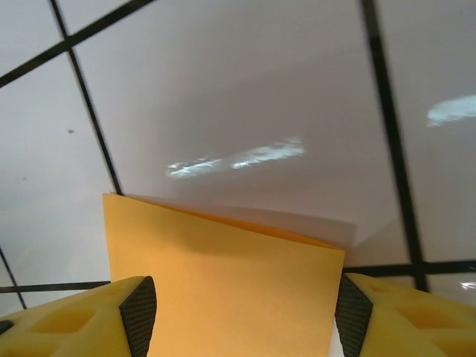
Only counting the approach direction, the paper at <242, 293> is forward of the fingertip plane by 0.9 centimeters.
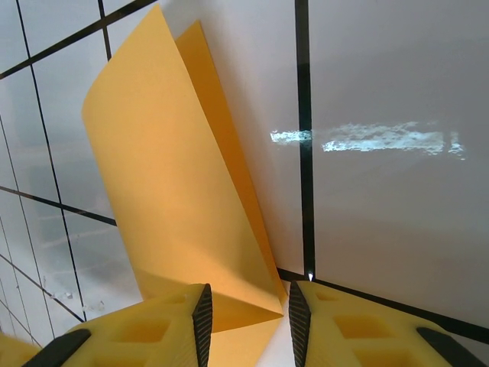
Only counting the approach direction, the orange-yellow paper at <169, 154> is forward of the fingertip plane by 4.1 centimeters.
